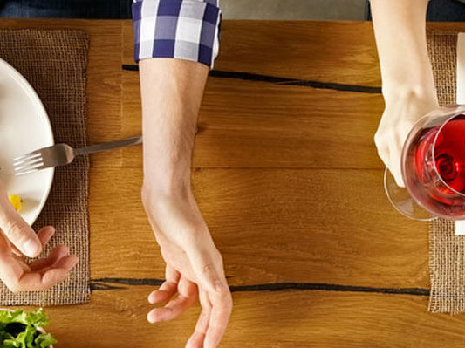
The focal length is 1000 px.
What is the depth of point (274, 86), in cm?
121.8
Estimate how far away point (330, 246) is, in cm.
121.8
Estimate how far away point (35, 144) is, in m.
1.17
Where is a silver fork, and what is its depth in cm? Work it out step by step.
Pixel: (64, 153)
Endpoints: (12, 166), (143, 137)
Span in the image = sqrt((143 - 12)^2 + (166 - 137)^2) = 134 px
True span: about 15.2 cm
Depth = focal length * true span / span in the image = 1000 * 15.2 / 134 = 113.4 cm
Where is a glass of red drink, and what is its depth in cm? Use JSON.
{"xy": [454, 164], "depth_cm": 98.5}
